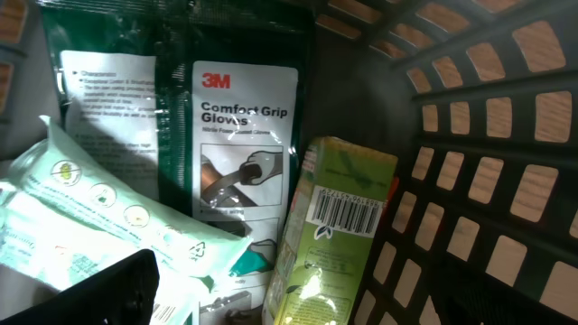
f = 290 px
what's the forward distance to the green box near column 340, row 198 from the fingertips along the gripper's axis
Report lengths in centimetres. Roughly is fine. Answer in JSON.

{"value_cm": 5}

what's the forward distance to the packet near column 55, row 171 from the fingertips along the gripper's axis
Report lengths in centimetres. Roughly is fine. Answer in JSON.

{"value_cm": 5}

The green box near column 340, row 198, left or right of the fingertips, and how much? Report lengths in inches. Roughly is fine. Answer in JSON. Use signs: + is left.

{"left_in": -1}

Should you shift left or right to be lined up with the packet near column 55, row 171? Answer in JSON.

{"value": "left"}

